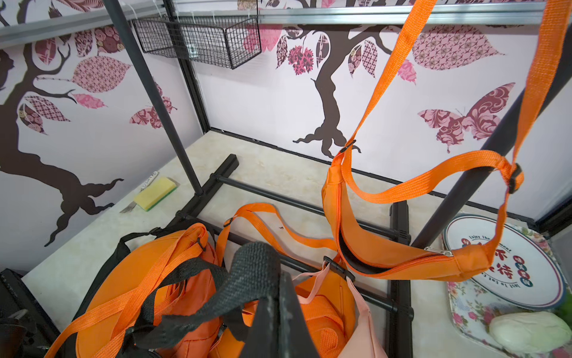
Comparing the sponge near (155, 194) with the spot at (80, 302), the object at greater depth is the sponge near (155, 194).
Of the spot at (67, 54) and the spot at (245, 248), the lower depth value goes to the spot at (245, 248).
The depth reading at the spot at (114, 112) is 64.9 centimeters.
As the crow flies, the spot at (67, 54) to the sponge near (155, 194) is 40.5 centimeters.
